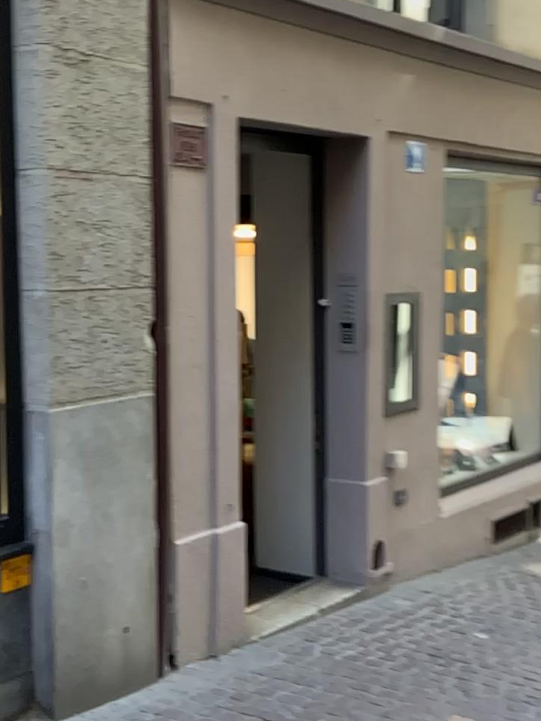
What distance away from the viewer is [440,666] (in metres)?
4.96

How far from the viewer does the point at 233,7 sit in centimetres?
492

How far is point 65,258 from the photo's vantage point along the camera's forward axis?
13.8 feet

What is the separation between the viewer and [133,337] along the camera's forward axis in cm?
451

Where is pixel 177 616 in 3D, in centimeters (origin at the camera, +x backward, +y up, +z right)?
(-485, -103, -38)

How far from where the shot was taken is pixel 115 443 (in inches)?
176

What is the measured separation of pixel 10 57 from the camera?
406 cm

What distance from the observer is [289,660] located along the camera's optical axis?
4947mm

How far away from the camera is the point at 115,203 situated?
440cm

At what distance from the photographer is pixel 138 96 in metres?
4.50
